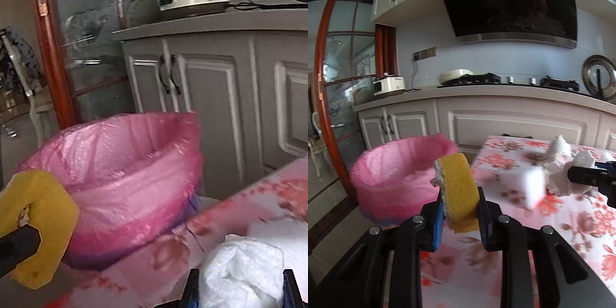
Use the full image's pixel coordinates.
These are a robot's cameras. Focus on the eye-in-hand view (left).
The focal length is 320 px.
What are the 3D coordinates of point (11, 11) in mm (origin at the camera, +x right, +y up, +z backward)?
(-2580, 2455, -4844)

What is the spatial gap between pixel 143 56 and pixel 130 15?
1.466 feet

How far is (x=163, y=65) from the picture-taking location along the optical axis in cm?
102.8

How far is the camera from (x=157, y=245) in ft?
1.08

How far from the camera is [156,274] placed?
0.954 feet

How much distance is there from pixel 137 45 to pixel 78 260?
0.96m

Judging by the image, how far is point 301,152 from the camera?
0.64 metres

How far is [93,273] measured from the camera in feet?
1.17

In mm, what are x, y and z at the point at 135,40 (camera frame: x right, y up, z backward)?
(-87, 421, -1167)

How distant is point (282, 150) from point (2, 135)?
388.4cm

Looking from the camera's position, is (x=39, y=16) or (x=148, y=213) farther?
(x=39, y=16)

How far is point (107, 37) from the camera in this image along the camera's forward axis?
57.29 inches

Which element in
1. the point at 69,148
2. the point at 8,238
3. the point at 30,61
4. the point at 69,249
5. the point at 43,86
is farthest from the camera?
the point at 43,86

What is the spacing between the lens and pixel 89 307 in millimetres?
272

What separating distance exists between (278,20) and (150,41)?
59.1cm

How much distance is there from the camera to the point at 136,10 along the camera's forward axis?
148.0 centimetres

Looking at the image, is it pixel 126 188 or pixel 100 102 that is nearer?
pixel 126 188

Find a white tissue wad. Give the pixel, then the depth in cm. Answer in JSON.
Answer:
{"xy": [238, 301], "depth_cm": 9.7}
